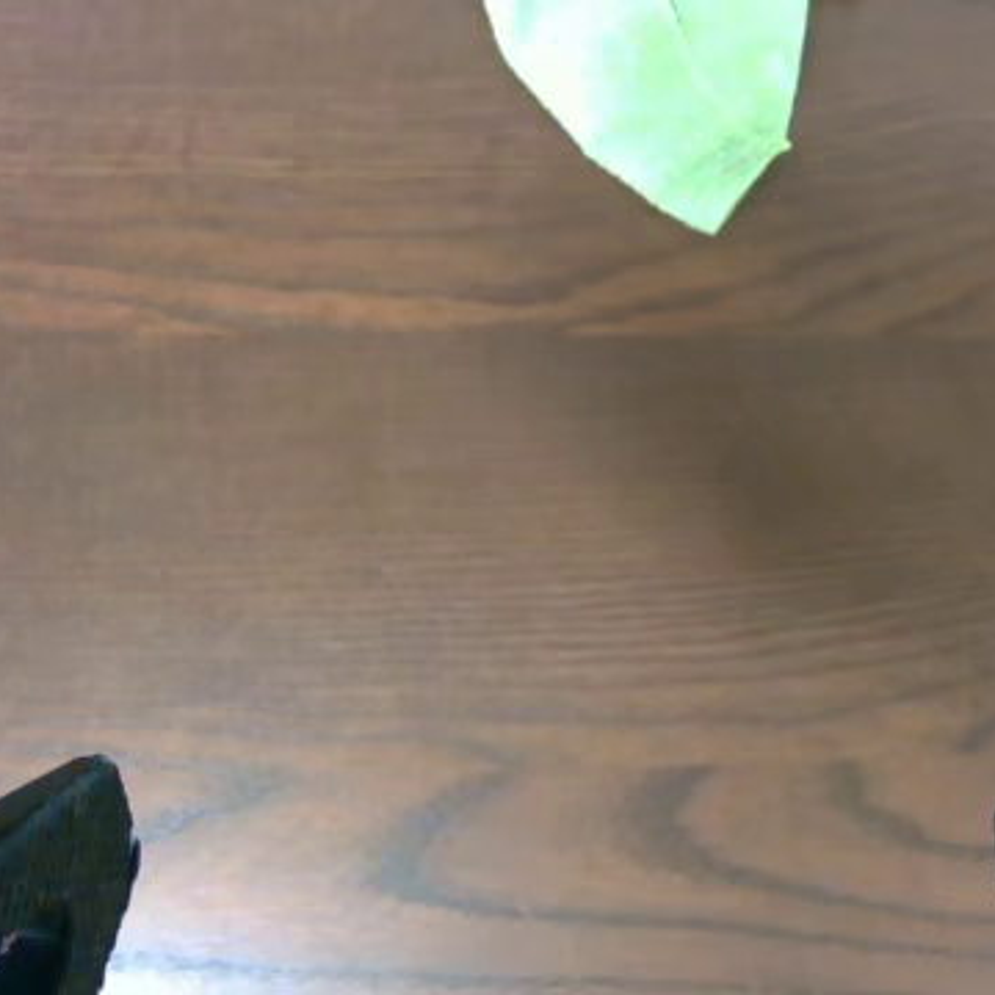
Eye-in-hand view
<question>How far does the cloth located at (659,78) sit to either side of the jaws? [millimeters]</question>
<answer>I'd say 47 millimeters right.</answer>
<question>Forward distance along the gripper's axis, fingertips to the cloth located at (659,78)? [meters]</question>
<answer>Close to 0.374 meters.</answer>
